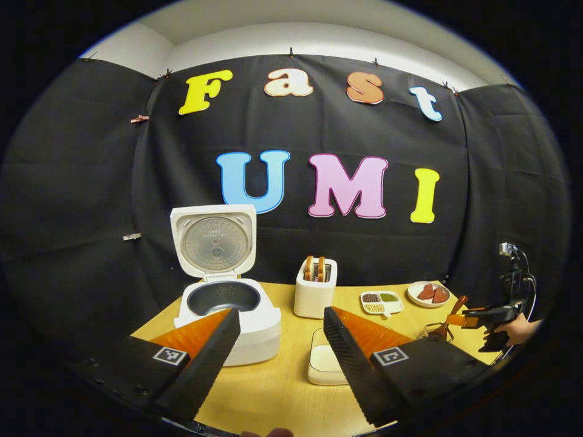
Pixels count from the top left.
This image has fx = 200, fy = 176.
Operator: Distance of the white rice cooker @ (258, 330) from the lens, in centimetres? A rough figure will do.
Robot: I'd estimate 30 centimetres.
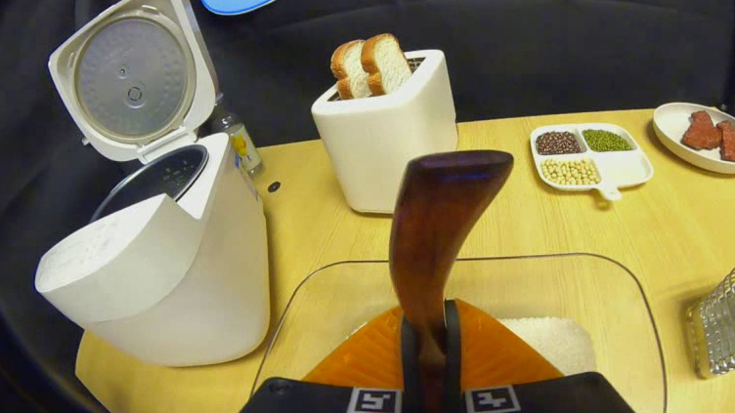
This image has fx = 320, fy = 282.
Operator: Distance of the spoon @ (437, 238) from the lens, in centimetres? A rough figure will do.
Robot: I'd estimate 9 centimetres.
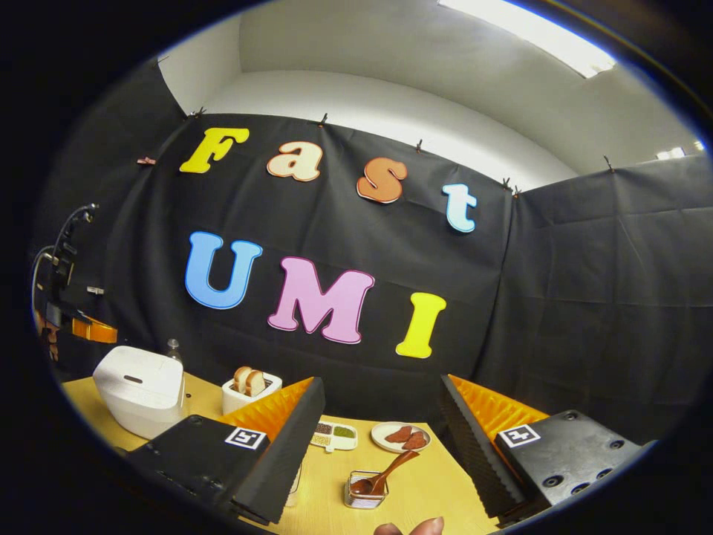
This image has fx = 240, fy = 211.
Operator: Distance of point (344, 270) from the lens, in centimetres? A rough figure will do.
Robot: I'd estimate 91 centimetres.
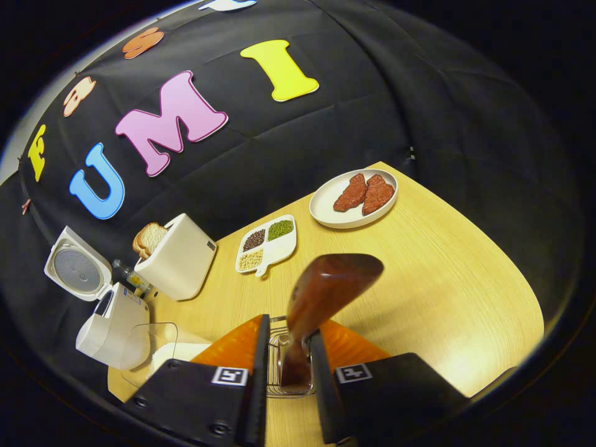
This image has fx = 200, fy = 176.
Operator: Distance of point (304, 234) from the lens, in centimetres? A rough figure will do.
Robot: I'd estimate 41 centimetres.
